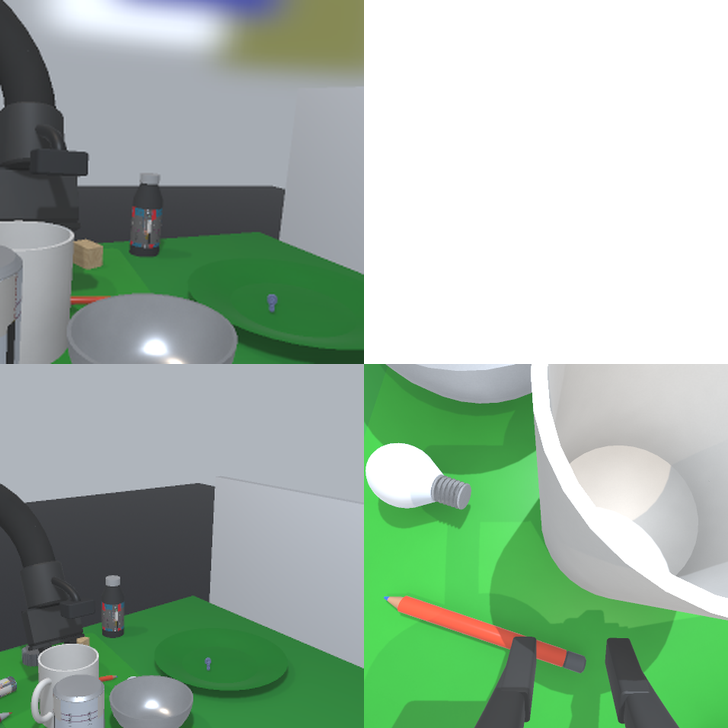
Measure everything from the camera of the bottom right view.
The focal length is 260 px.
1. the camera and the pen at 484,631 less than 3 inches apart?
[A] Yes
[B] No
B
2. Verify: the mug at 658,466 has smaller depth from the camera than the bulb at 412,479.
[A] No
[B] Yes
A
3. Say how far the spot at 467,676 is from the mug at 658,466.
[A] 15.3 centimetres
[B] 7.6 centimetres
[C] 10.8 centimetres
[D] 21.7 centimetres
A
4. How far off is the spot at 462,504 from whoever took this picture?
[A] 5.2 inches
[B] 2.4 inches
A
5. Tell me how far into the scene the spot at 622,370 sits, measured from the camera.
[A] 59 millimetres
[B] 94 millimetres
B
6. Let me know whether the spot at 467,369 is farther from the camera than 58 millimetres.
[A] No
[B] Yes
B
